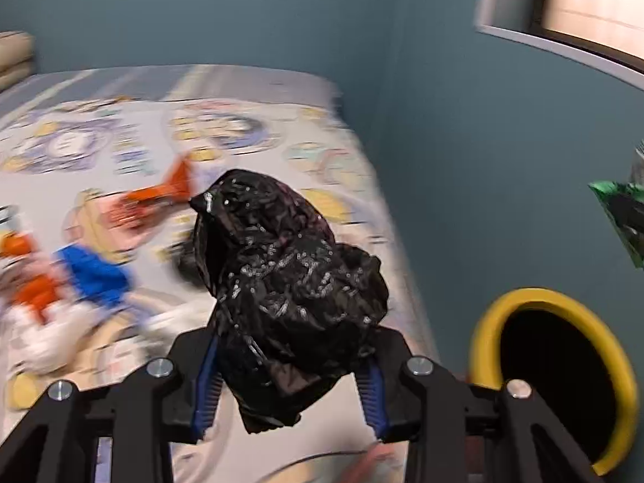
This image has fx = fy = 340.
Q: closest to cam between the bin at column 560, row 302 and the crumpled black plastic bag at column 288, row 280? Use a full sentence.
A: Comparing the bin at column 560, row 302 with the crumpled black plastic bag at column 288, row 280, the nearer to the camera is the crumpled black plastic bag.
Q: the crumpled black plastic bag at column 288, row 280, width
Use a full sentence.
A: A grasp on the crumpled black plastic bag at column 288, row 280 requires a jaw opening of about 47 mm.
